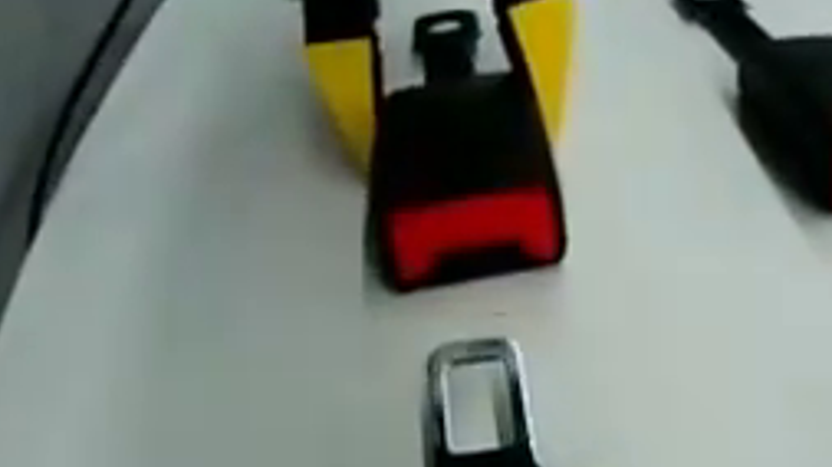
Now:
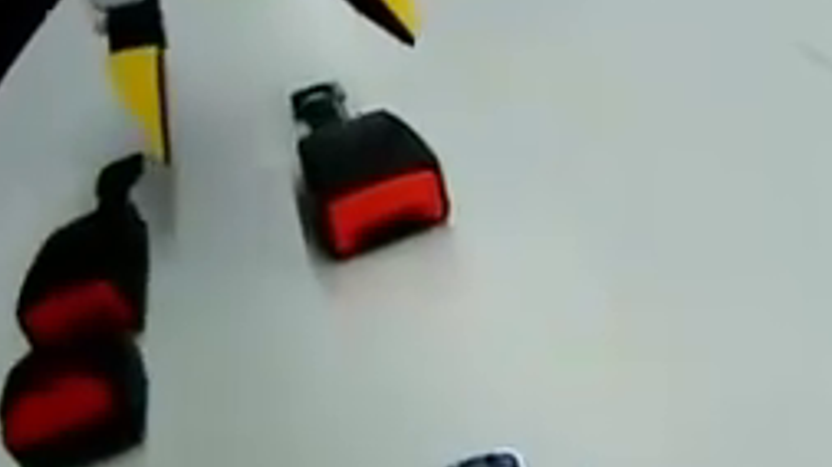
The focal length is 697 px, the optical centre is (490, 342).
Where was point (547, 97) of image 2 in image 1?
out of view
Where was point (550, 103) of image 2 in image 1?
out of view
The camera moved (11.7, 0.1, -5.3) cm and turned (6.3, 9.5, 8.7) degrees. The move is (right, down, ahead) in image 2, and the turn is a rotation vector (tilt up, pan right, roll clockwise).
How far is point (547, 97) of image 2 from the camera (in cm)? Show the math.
In image 1: out of view, so can't triangulate
Estimated depth ≈ 32.9 cm
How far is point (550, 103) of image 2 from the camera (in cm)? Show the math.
In image 1: out of view, so can't triangulate
Estimated depth ≈ 32.5 cm
